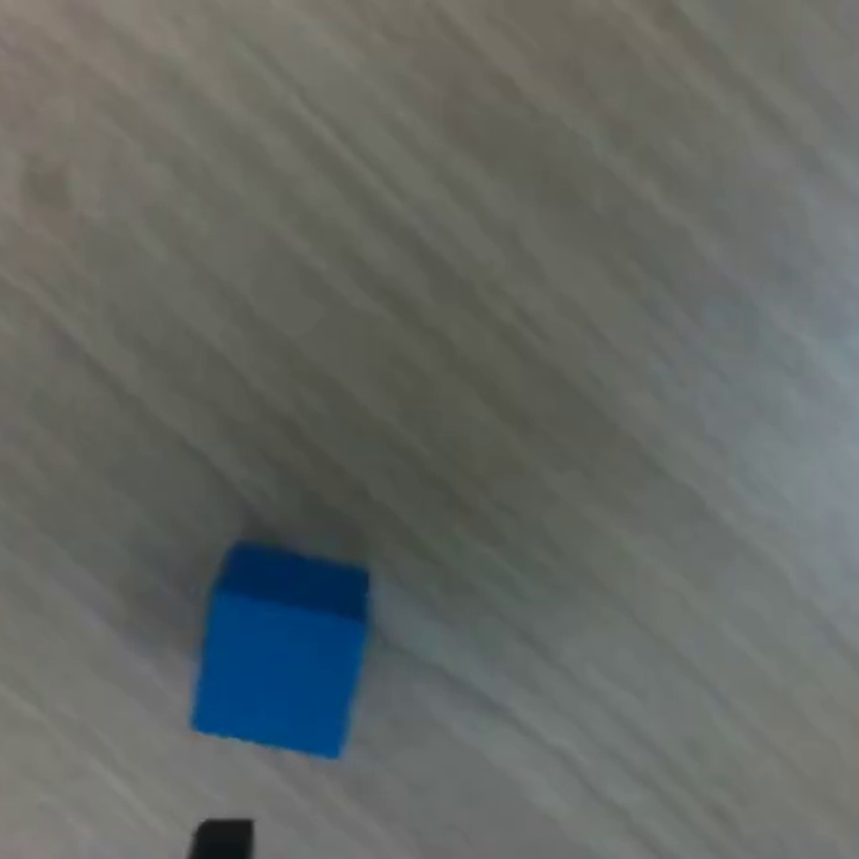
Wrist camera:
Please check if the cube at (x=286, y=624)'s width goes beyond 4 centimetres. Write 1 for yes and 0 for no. 0
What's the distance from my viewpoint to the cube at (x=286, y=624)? I'd estimate 18.3 centimetres.
